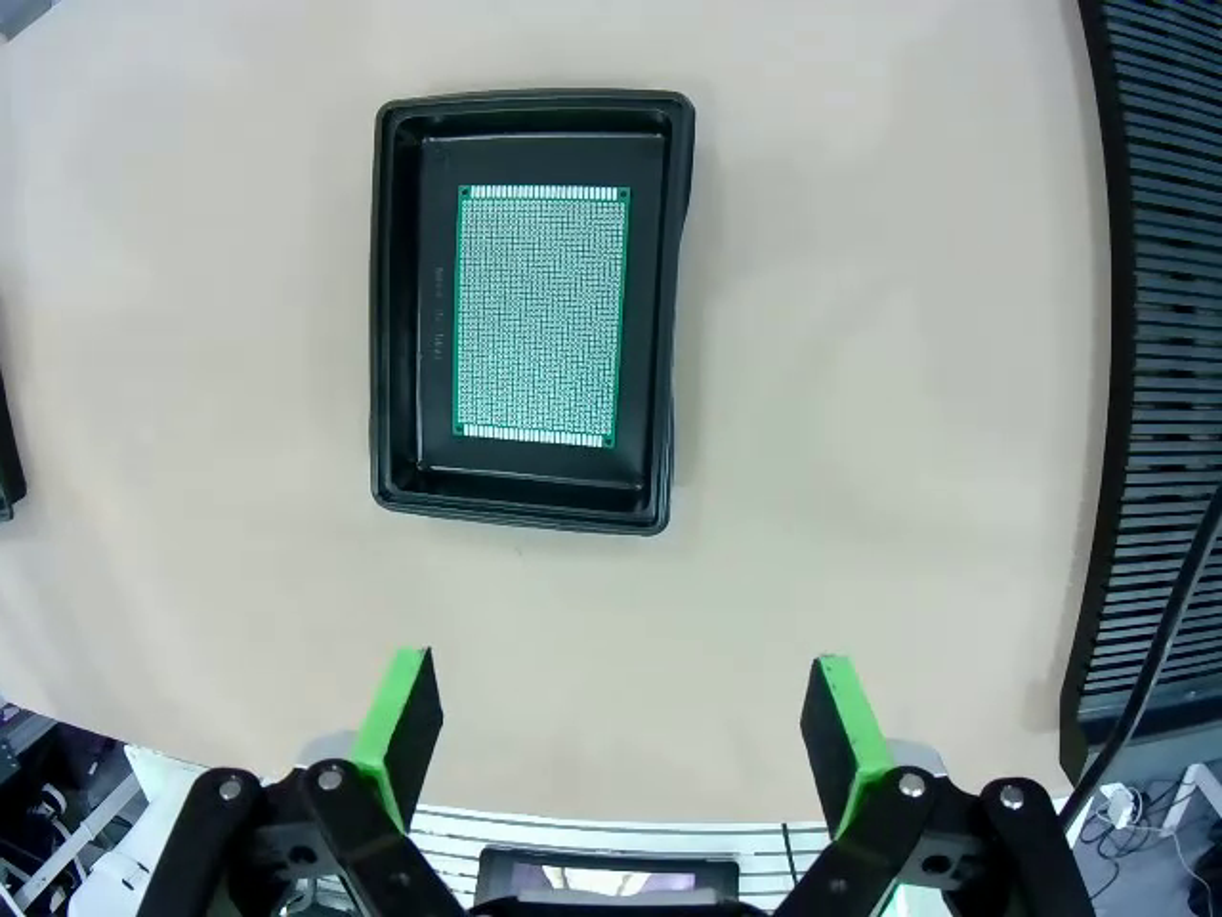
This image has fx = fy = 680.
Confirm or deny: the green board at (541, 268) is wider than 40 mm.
Yes

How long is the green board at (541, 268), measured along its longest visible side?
121 mm

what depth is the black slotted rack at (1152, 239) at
236 mm

